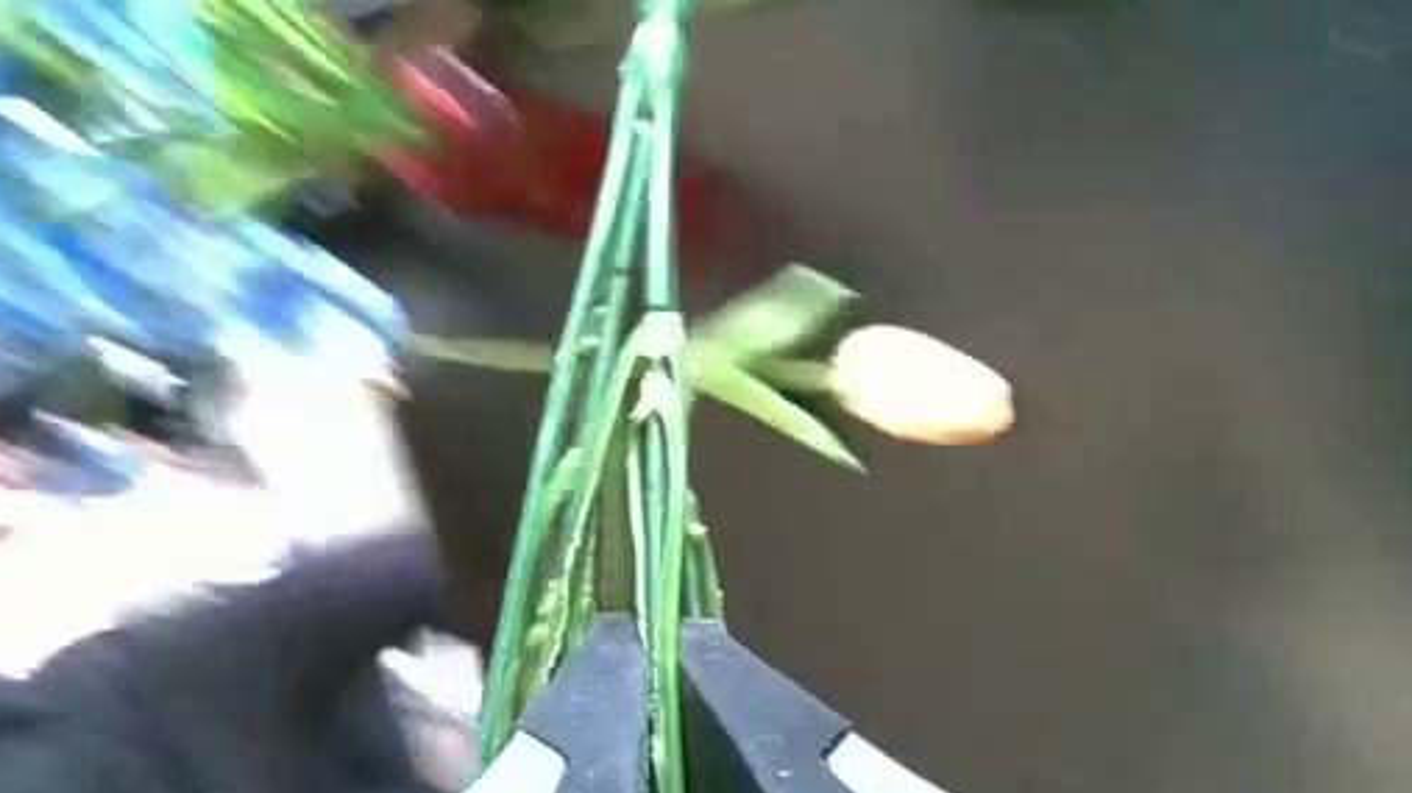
1. What is the true length of the cream-yellow tulip, not its size in pixels? (Unit: centimetres) No need to be exact. Leave out the unit. (Use "n/a" if it's out of view.)
7
